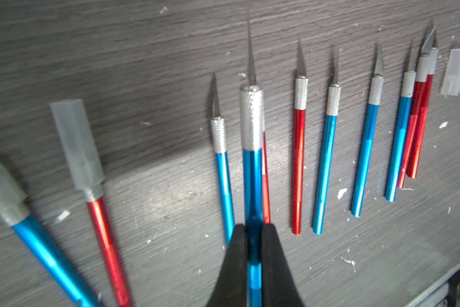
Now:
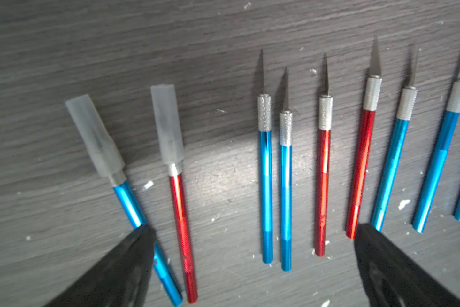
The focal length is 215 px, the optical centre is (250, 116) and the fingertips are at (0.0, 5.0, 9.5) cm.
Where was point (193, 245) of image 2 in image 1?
[128, 273]
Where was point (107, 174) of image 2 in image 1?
out of view
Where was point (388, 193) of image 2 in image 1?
[326, 185]
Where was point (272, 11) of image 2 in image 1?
[192, 16]
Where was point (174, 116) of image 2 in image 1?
[86, 135]
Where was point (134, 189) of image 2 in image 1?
[43, 223]
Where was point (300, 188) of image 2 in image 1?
[241, 192]
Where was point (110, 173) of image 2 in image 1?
[3, 210]
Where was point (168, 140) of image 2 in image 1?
[79, 162]
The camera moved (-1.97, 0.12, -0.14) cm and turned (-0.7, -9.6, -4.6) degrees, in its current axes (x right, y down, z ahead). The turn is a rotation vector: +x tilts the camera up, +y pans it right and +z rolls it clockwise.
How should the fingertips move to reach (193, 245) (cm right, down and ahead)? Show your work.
In image 1: (128, 273)
Lens distortion: small
Without the rotation = (128, 273) rotated by (0.7, 9.6, 4.6) degrees = (162, 249)
Parallax in x = 162 - 193 = -31 px
Pixels from centre = 162 - 250 = -88 px
Depth = (focal length × move right - pixels from centre × move ahead) / parallax = (215 × (-1.97) - (-88) × (-0.14)) / (-31) = (-423.55 - 12.32) / (-31) = -435.87 / (-31) = 14.1 cm
Right of the camera ≈ -3.7 cm
Down from the camera ≈ 7.9 cm
From the fingertips = (right, down, depth) - fingertips = (-3.7, 7.9, 14.1) - (0.0, 5.0, 9.5) = (-3.7, 2.9, 4.6) cm
Between the fingers? no
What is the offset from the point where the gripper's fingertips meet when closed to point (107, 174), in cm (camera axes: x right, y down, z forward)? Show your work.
In image 1: out of view, so can't triangulate
Depth by eye ≈ 11.1 cm
Right of the camera ≈ -7.4 cm
Down from the camera ≈ 2.8 cm
From the fingertips = (right, down, depth) - fingertips = (-7.4, 2.8, 11.1) - (0.0, 5.0, 9.5) = (-7.4, -2.2, 1.6) cm
Between the fingers? no
